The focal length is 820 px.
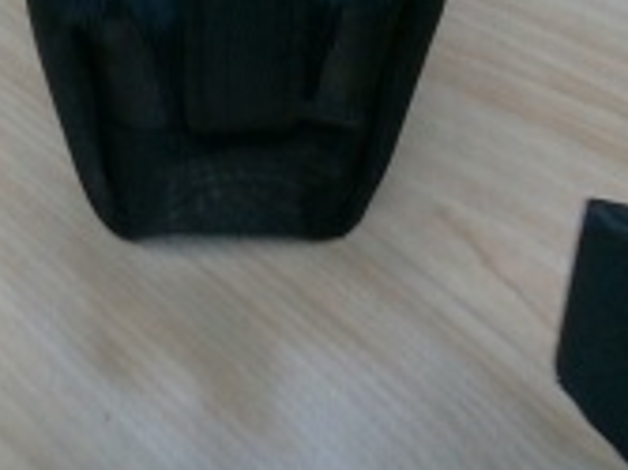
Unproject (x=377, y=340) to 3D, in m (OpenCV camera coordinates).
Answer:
(0.012, 0.020, 0.164)

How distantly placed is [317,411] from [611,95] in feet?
0.380

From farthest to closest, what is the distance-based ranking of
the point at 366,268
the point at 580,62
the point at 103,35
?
the point at 580,62 → the point at 366,268 → the point at 103,35

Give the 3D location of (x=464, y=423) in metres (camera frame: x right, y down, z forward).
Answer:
(0.026, 0.034, 0.154)

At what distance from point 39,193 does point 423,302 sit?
87 millimetres

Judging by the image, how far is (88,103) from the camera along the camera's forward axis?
0.469ft

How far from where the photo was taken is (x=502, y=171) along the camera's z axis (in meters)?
0.196

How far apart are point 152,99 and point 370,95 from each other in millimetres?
40

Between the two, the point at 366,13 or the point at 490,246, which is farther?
the point at 490,246

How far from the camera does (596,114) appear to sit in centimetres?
21.0

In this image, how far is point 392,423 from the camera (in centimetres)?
15.3

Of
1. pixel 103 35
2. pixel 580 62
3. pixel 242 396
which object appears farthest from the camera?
pixel 580 62

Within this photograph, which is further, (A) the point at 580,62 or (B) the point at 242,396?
(A) the point at 580,62

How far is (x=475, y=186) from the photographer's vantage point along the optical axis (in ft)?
0.630

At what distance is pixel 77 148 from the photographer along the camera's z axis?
153mm

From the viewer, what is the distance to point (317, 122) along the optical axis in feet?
0.494

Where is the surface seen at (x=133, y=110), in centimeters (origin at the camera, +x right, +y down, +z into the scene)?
(-3.2, -2.2, 14.4)

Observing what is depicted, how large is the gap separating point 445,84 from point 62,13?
0.111 meters

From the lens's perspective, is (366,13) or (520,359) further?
(520,359)

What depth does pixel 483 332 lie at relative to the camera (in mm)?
167

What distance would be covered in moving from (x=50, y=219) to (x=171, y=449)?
2.41 inches

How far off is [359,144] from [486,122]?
0.057 m

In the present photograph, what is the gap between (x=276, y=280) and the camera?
0.560 ft
